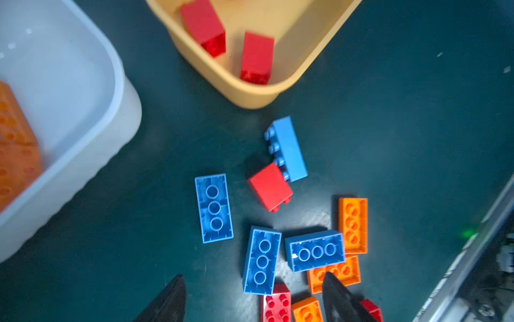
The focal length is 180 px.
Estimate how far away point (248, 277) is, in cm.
19.9
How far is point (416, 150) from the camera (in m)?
0.252
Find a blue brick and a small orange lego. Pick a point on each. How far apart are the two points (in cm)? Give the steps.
Blue brick: at (211, 185), depth ≈ 18.9 cm
Small orange lego: at (352, 207), depth ≈ 22.4 cm
Gap across the image ≈ 17.0 cm
Depth gap = 22.4 − 18.9 = 3.5 cm
Distance = √(gap across the image² + depth gap²) = √(17.0² + 3.5²) = 17.4 cm
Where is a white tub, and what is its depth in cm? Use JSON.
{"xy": [61, 67], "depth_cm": 18.8}
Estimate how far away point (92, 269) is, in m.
0.189
